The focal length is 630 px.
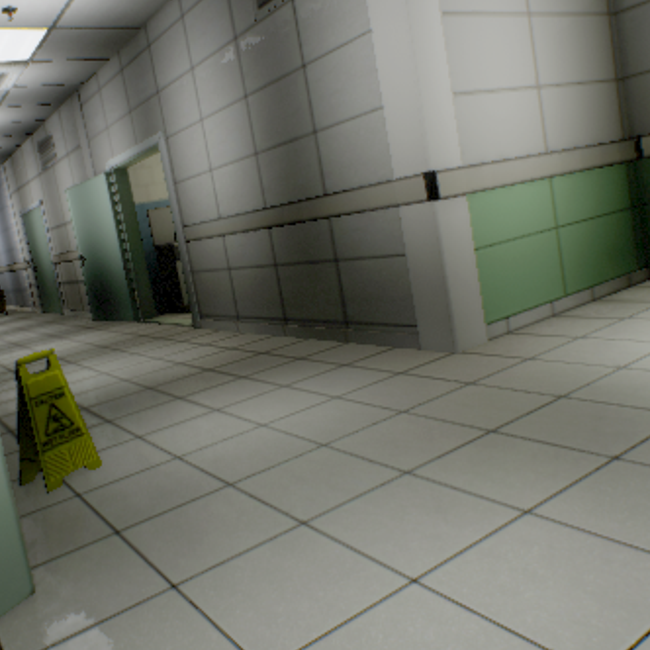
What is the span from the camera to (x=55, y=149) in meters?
9.48

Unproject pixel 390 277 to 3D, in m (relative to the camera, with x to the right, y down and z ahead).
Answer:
(0.42, -0.34, 4.46)

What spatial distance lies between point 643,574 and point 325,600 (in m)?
0.79

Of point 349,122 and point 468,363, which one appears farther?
point 349,122

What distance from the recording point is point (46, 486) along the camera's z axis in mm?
2742

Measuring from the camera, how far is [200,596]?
1.84 metres

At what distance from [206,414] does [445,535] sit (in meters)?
1.91

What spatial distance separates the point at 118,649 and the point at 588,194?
15.1ft

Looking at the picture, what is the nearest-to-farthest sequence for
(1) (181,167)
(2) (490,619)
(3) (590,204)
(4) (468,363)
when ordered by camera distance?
(2) (490,619), (4) (468,363), (3) (590,204), (1) (181,167)

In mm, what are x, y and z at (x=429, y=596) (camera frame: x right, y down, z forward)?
(255, 705, 1746)

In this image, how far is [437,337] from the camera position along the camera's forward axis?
424cm

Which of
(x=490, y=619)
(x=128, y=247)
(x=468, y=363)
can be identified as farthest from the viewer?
(x=128, y=247)

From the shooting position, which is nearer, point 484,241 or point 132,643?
point 132,643

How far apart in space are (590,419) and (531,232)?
2.14 m

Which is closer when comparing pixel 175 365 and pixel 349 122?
pixel 349 122

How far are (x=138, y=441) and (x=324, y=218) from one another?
89.9 inches

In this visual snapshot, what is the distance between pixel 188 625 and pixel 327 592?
0.39 metres

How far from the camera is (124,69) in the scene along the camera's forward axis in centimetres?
687

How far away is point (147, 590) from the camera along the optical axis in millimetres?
1894

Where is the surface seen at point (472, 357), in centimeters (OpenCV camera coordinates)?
(85, 18, 401)

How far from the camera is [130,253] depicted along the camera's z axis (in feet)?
26.2

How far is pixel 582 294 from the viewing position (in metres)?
5.00

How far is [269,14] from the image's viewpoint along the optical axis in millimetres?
4734
